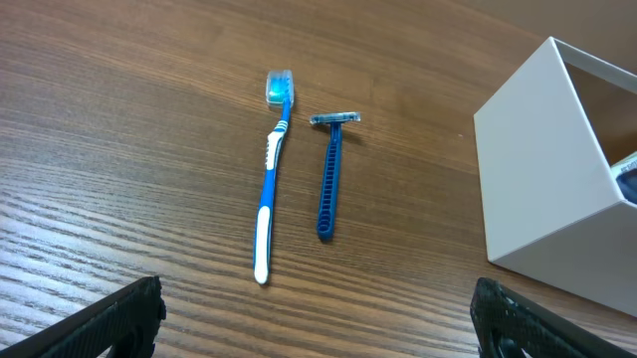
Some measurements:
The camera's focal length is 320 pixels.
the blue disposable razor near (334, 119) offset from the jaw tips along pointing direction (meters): 0.200
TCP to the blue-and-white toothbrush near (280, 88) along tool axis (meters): 0.218
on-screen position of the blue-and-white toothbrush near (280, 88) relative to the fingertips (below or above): above
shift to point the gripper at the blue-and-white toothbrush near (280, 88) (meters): left 0.034; up 0.020
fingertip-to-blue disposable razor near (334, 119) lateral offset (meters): right 0.013
